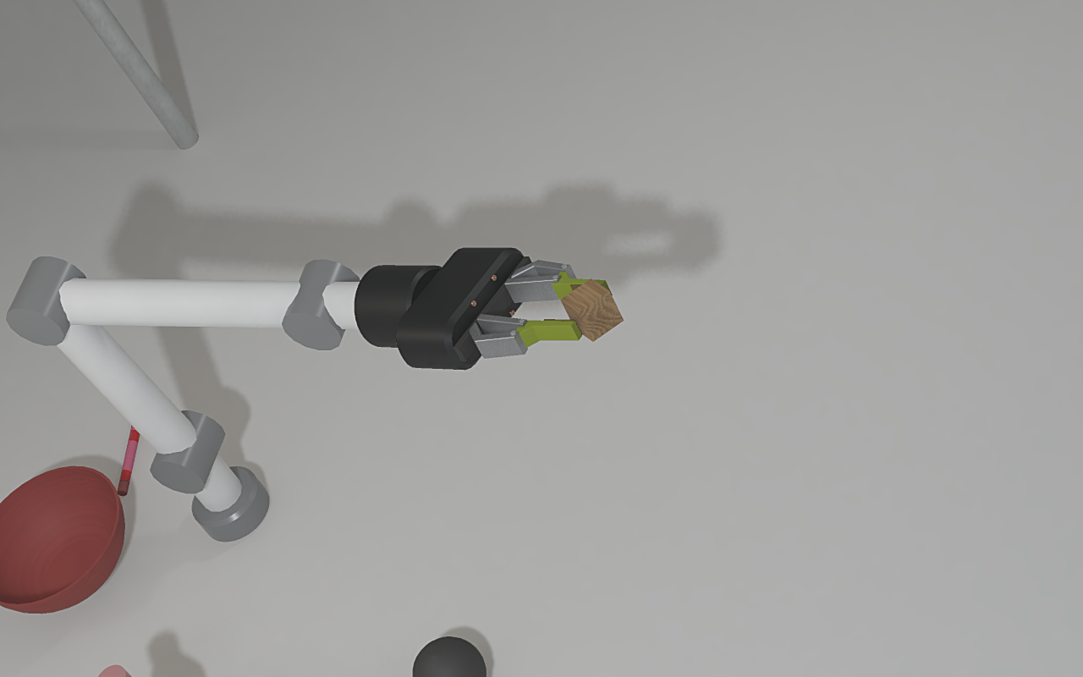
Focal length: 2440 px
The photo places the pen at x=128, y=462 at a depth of 256cm.
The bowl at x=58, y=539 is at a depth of 253cm.
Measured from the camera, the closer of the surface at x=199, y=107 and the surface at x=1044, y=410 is the surface at x=1044, y=410.
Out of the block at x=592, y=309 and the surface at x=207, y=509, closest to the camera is the block at x=592, y=309.
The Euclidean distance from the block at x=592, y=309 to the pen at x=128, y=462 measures 76cm.
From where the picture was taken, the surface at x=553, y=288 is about 205cm away.
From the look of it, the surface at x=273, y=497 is 246cm from the camera.
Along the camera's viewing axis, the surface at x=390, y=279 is 210cm out.
